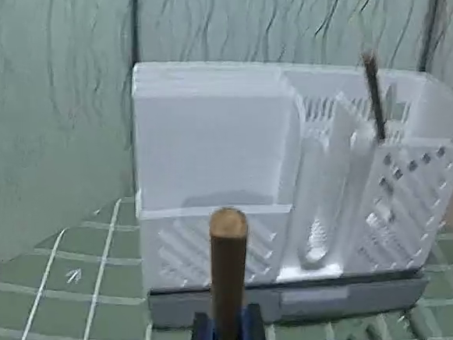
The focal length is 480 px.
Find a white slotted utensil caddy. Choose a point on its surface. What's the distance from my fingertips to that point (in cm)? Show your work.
Where the fingertips would meet: at (220, 336), depth ≈ 13.1 cm
White slotted utensil caddy: at (280, 143), depth ≈ 30.8 cm
Ahead = object depth - fingertip depth = 30.8 - 13.1 = 17.7 cm
Right of the fingertips ≈ 3.9 cm
Down from the fingertips ≈ -8.0 cm
Total distance = sqrt(ahead^2 + right^2 + down^2) = sqrt(17.7^2 + 3.9^2 + (-8.0)^2) = 19.8 cm
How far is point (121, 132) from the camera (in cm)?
76.3
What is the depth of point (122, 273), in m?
0.420
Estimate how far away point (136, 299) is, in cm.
39.5
